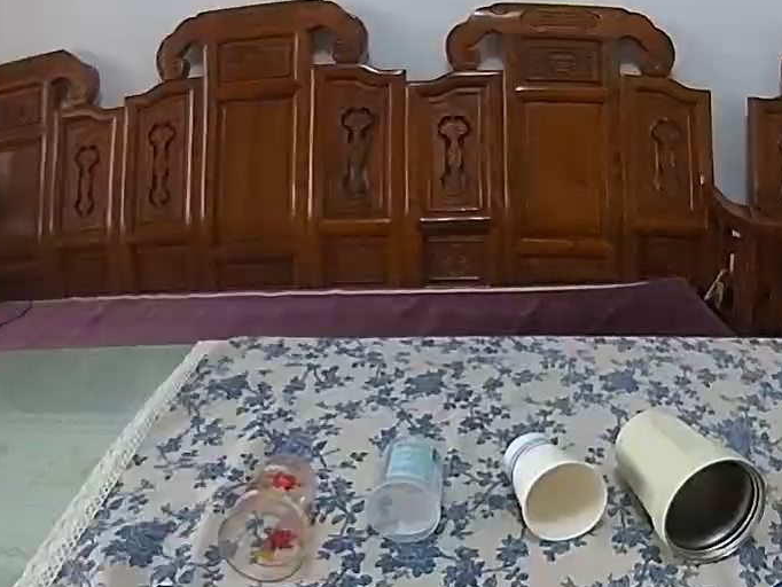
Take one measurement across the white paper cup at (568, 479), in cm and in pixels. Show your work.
Physical size ≈ 6.8 cm
Endpoints: (517, 498), (597, 469)
Size in the image = √((597 − 517)² + (498 − 469)²) = 85 px
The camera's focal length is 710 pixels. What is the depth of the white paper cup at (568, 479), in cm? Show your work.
Distance = focal length × physical size / size in the image = 710 × 6.8 / 85 = 56.8 cm
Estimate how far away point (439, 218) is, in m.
1.551
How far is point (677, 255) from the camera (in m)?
1.567
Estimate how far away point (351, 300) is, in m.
1.474
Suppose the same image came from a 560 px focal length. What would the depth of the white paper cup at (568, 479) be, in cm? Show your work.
Distance = focal length × physical size / size in the image = 560 × 6.8 / 85 = 44.8 cm
